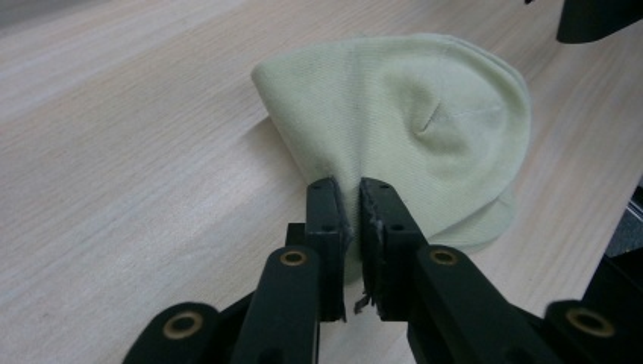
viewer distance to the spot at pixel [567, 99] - 0.176m
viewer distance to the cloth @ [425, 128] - 0.117m
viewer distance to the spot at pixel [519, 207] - 0.143m
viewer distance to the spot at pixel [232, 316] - 0.063m
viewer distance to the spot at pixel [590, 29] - 0.115m
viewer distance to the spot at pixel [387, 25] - 0.165m
